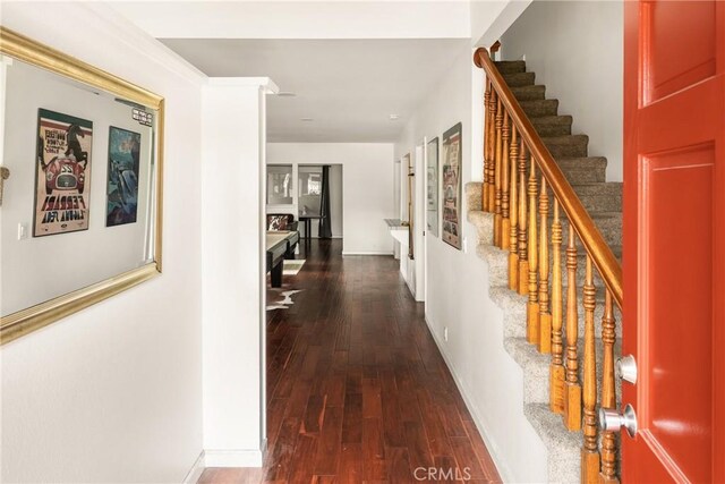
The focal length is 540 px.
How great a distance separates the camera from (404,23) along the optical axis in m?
3.55

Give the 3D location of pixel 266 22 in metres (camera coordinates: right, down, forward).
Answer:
(-0.63, -1.45, 3.55)

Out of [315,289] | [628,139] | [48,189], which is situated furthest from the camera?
[315,289]

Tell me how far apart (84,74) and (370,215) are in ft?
33.8

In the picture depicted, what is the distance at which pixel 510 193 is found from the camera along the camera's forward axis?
267cm

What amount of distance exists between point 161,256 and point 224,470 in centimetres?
125

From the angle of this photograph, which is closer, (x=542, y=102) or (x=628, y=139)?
(x=628, y=139)

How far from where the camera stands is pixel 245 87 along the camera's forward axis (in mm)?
2596

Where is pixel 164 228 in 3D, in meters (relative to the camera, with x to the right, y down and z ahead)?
(-0.79, -0.05, 2.16)

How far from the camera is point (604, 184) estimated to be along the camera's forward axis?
3.36m

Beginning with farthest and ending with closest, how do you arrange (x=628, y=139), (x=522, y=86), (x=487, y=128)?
(x=522, y=86) > (x=487, y=128) > (x=628, y=139)

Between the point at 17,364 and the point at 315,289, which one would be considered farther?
the point at 315,289

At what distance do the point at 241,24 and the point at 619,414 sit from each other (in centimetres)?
328

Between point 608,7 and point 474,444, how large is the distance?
9.36ft

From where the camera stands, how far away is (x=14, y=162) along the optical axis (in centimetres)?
119

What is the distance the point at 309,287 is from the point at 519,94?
14.4 ft

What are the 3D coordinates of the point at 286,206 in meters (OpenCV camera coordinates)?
(-1.82, -0.84, 12.79)

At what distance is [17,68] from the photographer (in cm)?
120

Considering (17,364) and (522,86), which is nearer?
(17,364)

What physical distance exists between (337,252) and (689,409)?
449 inches

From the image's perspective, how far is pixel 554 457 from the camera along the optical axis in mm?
1903

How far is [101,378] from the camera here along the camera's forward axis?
1.67 metres

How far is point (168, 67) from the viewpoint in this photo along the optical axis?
215cm
